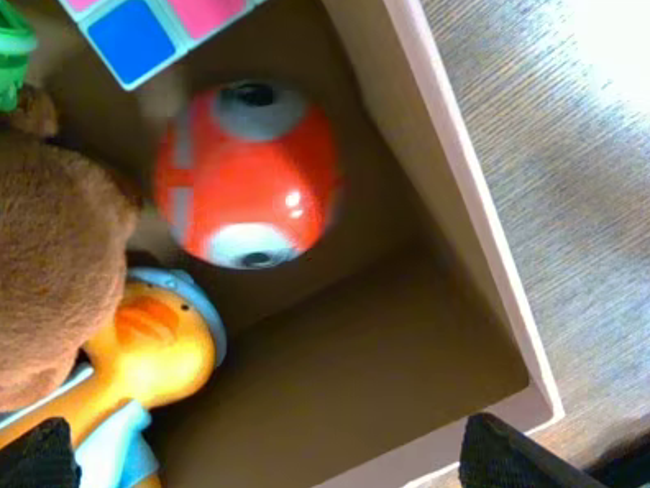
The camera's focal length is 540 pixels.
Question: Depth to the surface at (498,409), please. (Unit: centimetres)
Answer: 14.2 centimetres

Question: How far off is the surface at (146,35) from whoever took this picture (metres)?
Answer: 0.121 metres

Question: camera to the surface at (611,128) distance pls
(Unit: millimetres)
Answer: 226 millimetres

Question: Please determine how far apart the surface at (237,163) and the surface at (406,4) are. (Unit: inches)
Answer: 3.0 inches

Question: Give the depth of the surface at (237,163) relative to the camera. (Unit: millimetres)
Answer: 150 millimetres

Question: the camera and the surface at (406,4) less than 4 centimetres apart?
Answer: No

